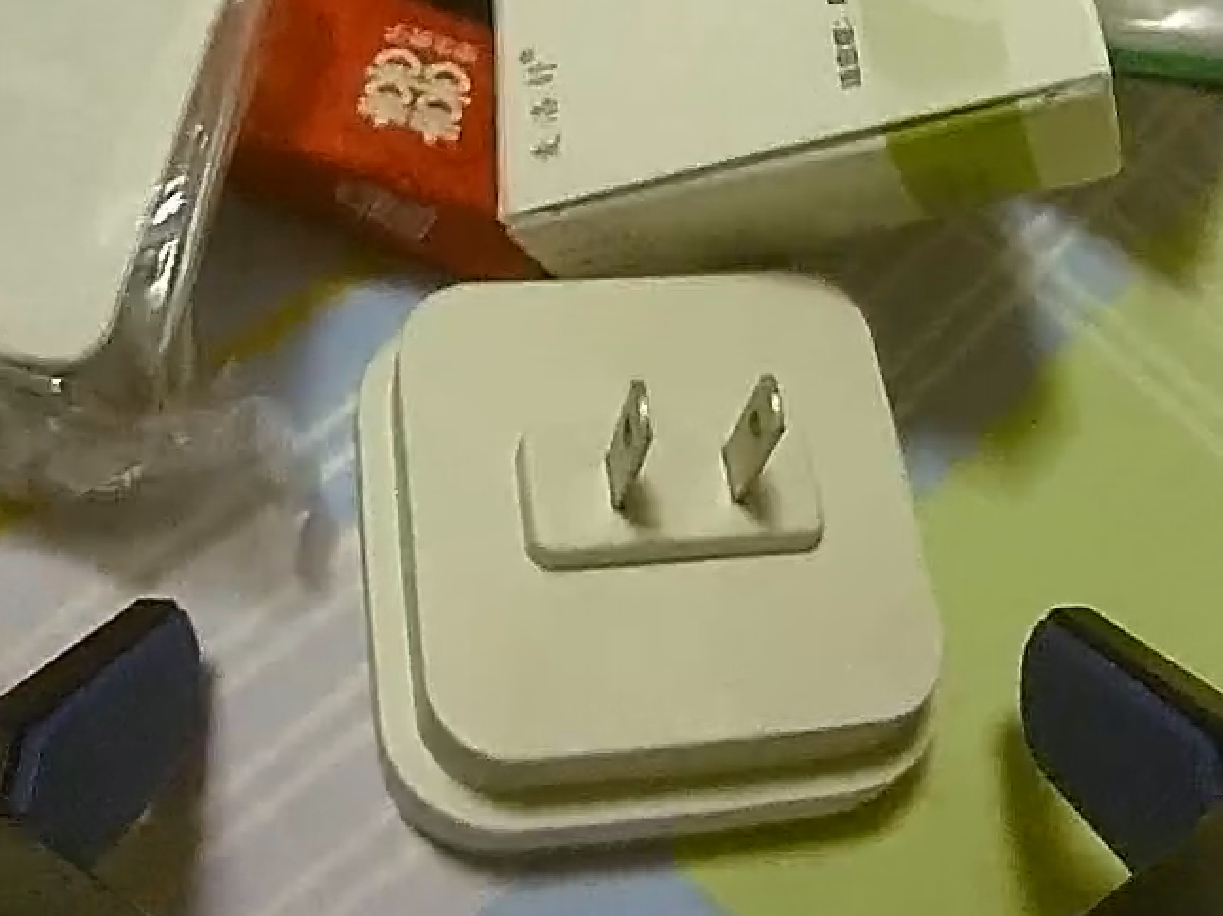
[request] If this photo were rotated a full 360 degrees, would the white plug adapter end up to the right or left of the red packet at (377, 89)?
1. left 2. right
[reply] 2
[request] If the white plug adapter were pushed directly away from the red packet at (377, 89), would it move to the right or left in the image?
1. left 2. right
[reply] 2
